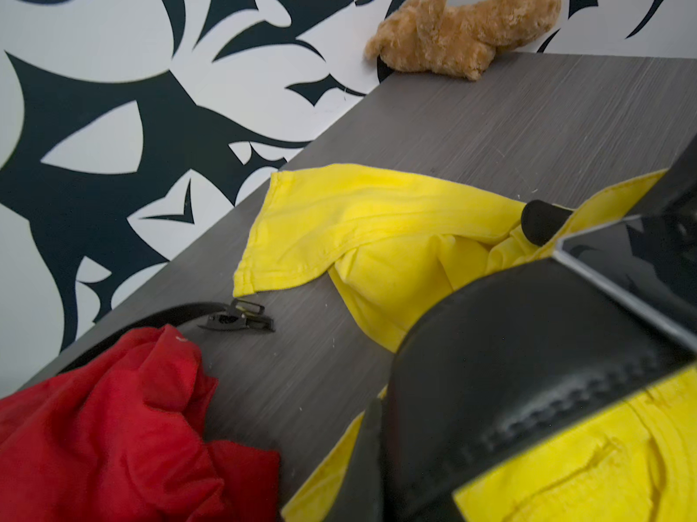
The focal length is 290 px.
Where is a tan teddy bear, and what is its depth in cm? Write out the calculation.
Pixel: (431, 37)
Endpoints: (369, 40), (533, 40)
Size in the image = 533 - 369 = 164 px
Physical size ~ 28.1 cm
Depth = focal length * physical size / size in the image = 290 * 28.1 / 164 = 49.7 cm
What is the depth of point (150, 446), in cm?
17.9
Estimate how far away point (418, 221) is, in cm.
28.1
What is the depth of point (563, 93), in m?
0.416
